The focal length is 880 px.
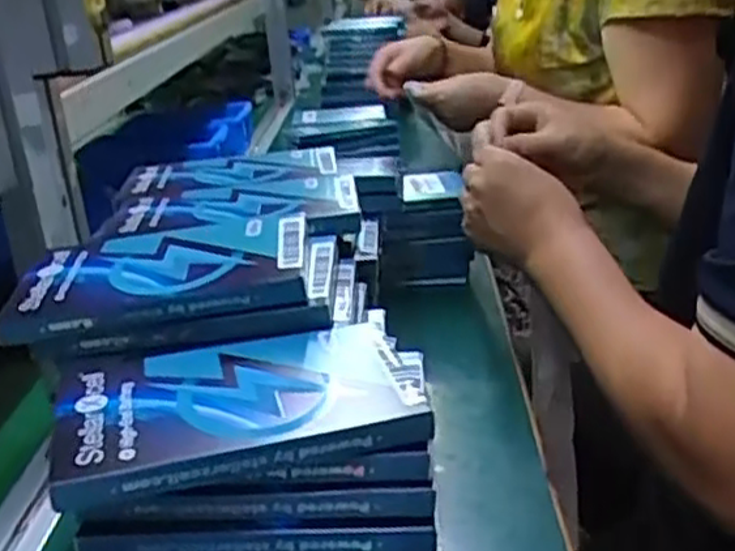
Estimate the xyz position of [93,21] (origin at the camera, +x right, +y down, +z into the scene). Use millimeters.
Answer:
(-164, -152, 524)

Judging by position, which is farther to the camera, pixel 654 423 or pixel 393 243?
pixel 393 243

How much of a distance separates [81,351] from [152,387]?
66mm

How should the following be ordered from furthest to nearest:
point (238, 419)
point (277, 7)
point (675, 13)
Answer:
1. point (277, 7)
2. point (675, 13)
3. point (238, 419)

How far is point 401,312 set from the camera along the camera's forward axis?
76.3 cm

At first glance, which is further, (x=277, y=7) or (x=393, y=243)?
(x=277, y=7)

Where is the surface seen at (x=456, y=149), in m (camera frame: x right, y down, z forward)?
(0.127, -0.180, 1.252)

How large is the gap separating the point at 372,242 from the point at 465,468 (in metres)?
0.157

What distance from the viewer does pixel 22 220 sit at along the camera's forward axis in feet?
1.844

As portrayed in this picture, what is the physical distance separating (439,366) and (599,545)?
0.221m

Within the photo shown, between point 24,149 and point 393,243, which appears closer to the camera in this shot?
point 24,149

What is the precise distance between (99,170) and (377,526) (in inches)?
32.84

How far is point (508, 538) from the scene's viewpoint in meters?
0.481

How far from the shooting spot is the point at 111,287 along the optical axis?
0.385 m

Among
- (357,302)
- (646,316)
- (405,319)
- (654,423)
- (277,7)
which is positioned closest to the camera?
(357,302)

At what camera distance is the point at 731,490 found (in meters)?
0.483

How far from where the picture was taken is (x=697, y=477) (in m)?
0.488

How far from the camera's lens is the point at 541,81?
1.060 meters

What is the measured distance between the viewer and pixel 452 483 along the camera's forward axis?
52.0cm

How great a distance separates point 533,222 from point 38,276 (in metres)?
0.362

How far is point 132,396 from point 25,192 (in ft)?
0.909

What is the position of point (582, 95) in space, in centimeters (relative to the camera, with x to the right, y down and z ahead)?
(27.0, -22.5, 109.6)

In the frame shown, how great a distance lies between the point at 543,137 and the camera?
0.752 metres
